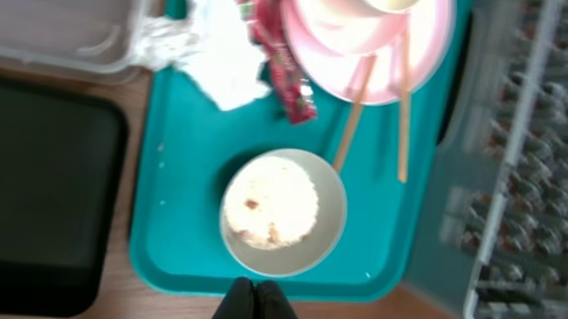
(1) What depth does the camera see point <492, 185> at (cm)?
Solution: 36.9 cm
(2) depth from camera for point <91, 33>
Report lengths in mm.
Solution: 303 mm
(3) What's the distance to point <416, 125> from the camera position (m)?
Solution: 0.436 m
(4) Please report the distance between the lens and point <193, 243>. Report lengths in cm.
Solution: 36.4 cm
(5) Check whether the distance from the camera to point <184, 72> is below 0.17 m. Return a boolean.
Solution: false
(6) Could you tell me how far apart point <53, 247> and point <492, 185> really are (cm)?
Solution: 40.6 cm
